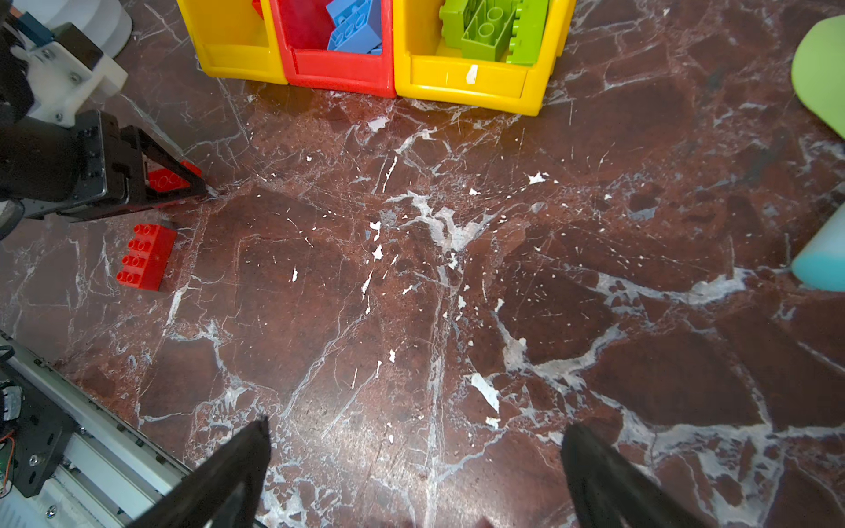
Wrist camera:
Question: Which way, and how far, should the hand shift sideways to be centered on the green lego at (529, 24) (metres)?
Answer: right: 0.096

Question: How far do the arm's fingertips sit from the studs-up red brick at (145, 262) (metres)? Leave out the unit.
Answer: 0.349

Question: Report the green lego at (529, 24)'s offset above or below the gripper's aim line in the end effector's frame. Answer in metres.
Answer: up: 0.141

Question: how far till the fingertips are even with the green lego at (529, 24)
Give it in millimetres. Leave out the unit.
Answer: 225

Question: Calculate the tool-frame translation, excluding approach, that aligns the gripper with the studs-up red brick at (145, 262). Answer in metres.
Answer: left: 0.270 / down: 0.047

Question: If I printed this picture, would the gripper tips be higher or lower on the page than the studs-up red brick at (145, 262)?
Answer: lower

